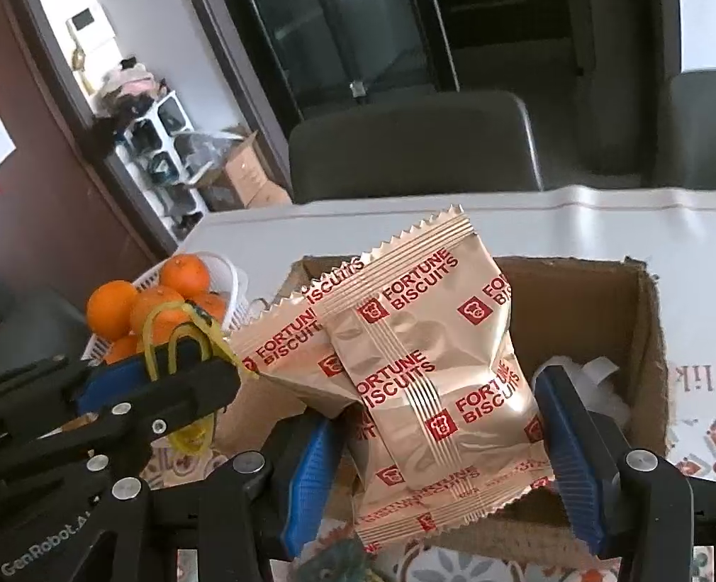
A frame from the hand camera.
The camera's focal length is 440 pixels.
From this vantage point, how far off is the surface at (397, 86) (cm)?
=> 143.2 cm
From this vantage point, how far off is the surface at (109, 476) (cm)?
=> 9.1 cm
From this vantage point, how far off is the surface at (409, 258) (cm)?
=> 11.1 cm
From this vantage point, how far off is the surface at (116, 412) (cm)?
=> 11.8 cm
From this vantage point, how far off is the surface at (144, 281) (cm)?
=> 55.9 cm
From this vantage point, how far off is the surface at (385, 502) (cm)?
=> 9.8 cm
